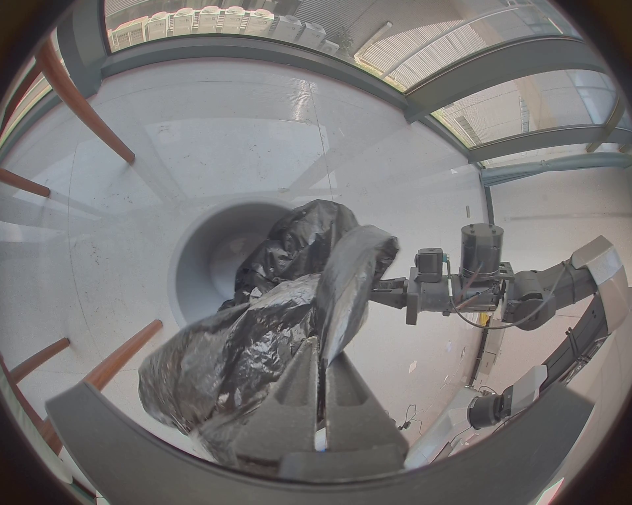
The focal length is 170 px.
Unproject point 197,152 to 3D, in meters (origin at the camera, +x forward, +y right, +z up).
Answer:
(0.349, -0.305, 0.260)

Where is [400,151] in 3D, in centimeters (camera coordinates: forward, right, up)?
(73.8, 43.2, 51.6)

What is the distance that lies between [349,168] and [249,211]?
0.488m

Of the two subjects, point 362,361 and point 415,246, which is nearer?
point 362,361

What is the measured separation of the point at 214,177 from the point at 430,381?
1.883 meters

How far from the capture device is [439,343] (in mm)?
1028

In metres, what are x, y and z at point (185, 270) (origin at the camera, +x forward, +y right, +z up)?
(0.177, -0.158, -0.021)

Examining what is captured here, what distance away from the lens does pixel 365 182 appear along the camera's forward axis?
61.5 centimetres

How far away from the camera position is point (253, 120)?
0.412 metres

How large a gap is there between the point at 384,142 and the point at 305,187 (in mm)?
507

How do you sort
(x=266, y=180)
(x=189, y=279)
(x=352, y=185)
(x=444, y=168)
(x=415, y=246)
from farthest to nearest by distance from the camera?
1. (x=444, y=168)
2. (x=415, y=246)
3. (x=352, y=185)
4. (x=266, y=180)
5. (x=189, y=279)

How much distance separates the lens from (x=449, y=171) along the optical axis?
3.570 ft

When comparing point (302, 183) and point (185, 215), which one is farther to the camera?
point (302, 183)

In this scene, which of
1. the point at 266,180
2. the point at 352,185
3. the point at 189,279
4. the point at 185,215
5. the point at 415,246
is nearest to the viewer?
the point at 189,279

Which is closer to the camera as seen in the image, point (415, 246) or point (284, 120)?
point (284, 120)

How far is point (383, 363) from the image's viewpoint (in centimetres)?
69.7

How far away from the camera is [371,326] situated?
2.109 feet

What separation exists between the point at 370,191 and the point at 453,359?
196.6 centimetres

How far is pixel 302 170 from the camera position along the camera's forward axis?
49.2cm

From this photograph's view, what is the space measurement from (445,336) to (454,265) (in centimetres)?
57.4

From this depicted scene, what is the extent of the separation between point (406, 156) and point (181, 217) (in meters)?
0.991

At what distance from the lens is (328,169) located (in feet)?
1.755

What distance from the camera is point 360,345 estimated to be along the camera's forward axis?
616mm
